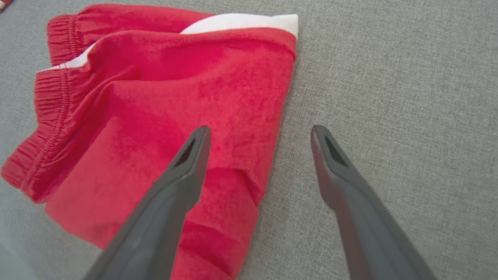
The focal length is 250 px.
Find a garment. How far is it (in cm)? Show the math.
Pixel: (162, 71)
Edge pixels: (35, 92), (271, 163)
Apparent span = √((271 - 35)² + (163 - 92)²) = 246 px
Real span ≈ 14.4 cm
Depth = focal length · real span / apparent span = 250 · 14.4 / 246 = 14.6 cm
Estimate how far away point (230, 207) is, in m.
0.130
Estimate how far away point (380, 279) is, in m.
0.053
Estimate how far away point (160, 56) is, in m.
0.151
